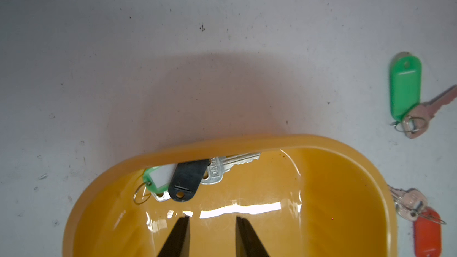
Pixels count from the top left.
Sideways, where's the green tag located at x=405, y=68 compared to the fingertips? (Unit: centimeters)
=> 15.1 centimeters right.
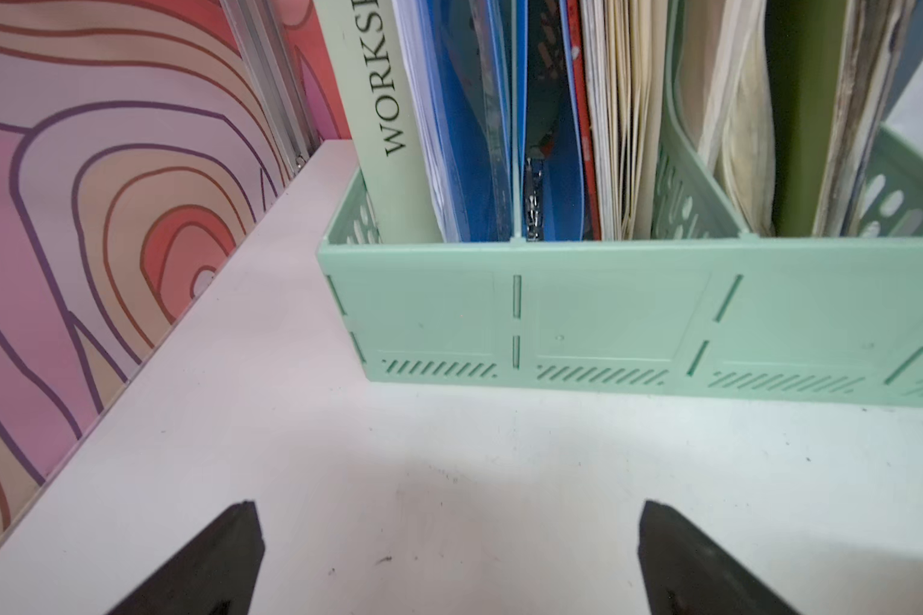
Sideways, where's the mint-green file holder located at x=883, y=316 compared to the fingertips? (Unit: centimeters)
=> 16.4 centimeters right.
